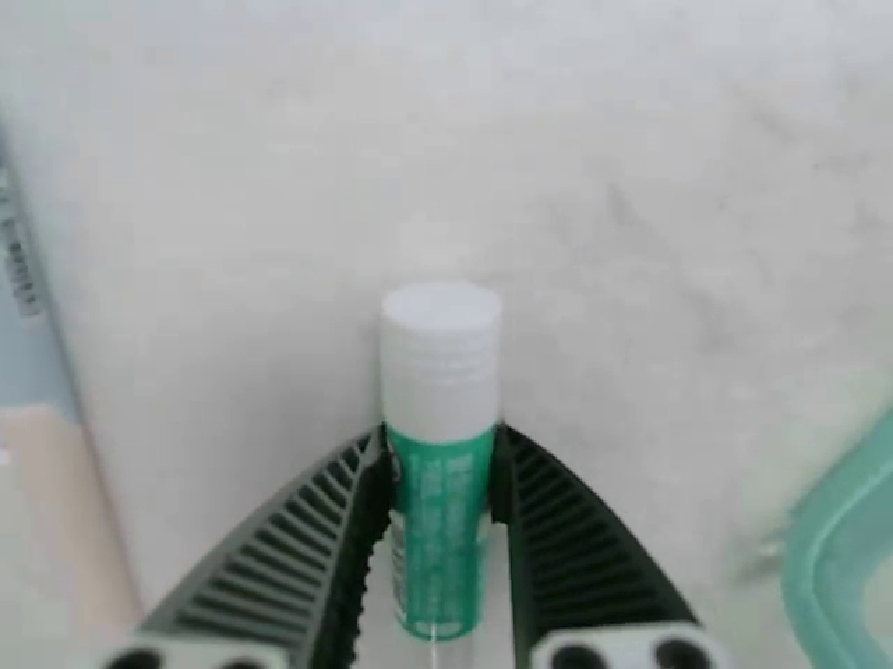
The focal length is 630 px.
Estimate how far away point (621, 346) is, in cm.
13.0
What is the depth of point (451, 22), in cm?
10.7
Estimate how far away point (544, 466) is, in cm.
11.3
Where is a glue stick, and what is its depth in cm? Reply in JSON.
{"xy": [443, 404], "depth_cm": 11.0}
